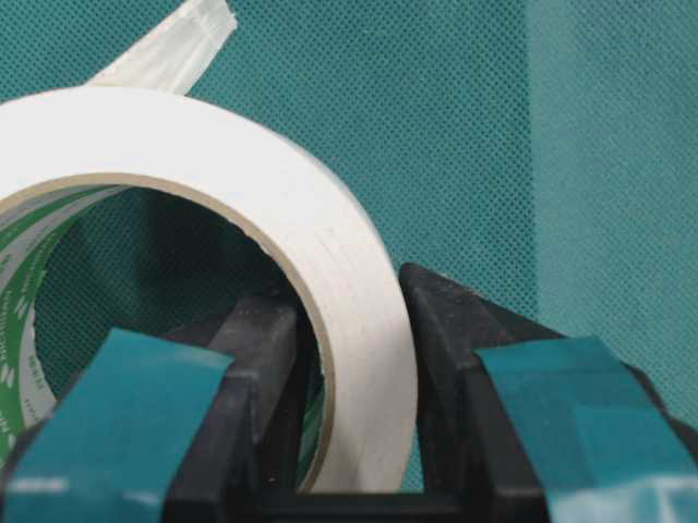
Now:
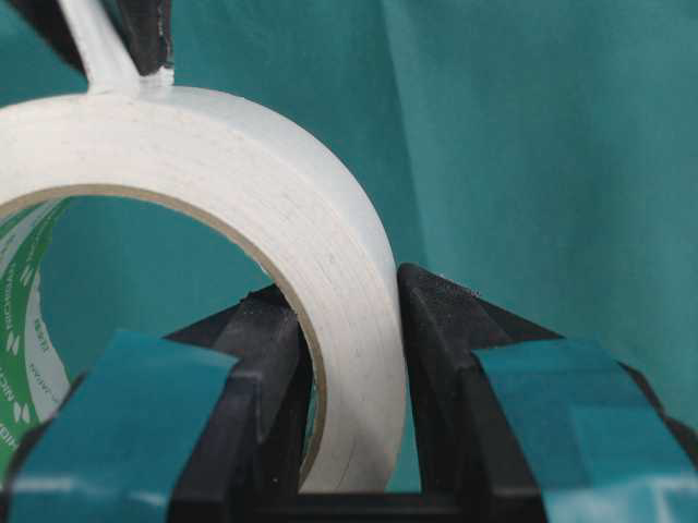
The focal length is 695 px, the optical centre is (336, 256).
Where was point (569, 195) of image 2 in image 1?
out of view
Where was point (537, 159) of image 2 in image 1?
out of view
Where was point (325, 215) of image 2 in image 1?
moved
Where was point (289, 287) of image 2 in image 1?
moved
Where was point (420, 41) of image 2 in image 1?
out of view
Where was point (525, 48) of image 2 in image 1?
out of view
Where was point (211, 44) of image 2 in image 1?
out of view
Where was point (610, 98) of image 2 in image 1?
out of view
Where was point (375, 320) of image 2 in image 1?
moved
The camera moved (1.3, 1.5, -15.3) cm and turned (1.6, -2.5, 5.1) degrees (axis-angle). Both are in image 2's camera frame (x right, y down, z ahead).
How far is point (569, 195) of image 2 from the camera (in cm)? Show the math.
Same point in image 1: out of view, so can't triangulate
Depth by eye ≈ 31.3 cm
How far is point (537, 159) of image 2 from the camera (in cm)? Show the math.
Same point in image 1: out of view, so can't triangulate
Depth by eye ≈ 31.2 cm
